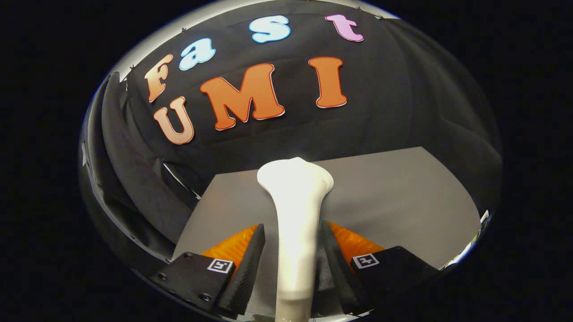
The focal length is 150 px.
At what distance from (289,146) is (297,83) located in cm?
39.4

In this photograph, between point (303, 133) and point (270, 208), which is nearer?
point (270, 208)

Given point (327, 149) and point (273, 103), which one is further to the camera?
point (327, 149)

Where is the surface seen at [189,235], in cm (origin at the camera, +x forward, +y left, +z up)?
(16.8, 16.3, -12.7)

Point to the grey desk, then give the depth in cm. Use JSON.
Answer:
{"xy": [394, 197], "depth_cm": 20.5}

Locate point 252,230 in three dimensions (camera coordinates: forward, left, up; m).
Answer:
(0.127, 0.037, -0.072)

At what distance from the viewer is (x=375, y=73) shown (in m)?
0.55

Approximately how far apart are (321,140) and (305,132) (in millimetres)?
114

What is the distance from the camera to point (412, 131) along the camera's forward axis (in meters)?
0.76

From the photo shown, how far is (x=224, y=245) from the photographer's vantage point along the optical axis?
93mm

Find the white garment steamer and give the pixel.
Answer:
(296, 215)

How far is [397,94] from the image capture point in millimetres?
615

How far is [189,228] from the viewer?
0.600 ft

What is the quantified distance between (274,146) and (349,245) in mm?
754

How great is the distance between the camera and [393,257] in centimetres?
5.5

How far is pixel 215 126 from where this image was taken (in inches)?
27.17

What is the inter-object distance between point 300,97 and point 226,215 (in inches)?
26.44

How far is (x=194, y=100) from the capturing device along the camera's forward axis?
575mm

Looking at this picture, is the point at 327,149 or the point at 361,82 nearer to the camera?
the point at 361,82
